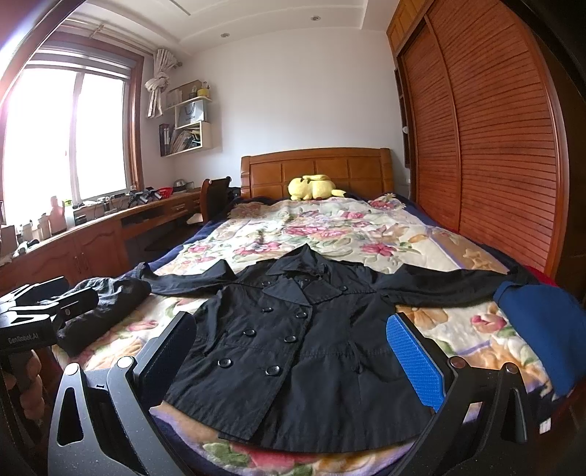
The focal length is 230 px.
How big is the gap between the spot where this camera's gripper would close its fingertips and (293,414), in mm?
220

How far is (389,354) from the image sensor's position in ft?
1.06

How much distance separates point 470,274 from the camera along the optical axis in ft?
1.50

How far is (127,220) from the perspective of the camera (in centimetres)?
130.1

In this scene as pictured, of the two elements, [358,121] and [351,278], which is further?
[358,121]

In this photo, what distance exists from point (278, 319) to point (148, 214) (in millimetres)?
1552

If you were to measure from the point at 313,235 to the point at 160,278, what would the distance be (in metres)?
0.74

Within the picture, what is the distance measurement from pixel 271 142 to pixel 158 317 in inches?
78.87

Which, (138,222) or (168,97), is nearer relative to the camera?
(138,222)

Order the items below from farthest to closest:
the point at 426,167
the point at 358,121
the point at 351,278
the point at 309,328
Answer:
the point at 358,121, the point at 426,167, the point at 351,278, the point at 309,328

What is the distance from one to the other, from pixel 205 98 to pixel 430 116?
6.861 ft

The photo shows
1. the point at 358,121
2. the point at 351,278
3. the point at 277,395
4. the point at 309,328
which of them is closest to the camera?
the point at 277,395

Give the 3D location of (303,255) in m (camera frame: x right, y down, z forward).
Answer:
(0.052, 0.026, 0.795)

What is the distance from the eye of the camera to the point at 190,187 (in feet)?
7.68

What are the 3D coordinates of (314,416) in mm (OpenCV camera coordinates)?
(34, 224, 238)

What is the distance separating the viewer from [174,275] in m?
0.73

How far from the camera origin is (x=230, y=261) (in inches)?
34.25

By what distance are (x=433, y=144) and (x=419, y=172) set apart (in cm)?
34.7

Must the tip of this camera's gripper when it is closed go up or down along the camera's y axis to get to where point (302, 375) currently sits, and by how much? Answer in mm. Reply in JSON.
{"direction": "down", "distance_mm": 165}

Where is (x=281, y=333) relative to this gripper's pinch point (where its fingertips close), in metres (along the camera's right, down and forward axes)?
(-0.016, 0.136, 0.305)

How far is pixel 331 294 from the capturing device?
57.4 centimetres

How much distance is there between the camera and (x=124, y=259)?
121.4 centimetres

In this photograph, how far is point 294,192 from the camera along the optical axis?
1.82 metres

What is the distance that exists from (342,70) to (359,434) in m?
2.58

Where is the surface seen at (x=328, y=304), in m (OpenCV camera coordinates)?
(0.097, 0.138, 0.530)

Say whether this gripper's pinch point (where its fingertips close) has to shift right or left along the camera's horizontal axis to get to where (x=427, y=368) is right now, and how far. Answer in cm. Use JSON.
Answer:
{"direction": "right", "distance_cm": 5.1}
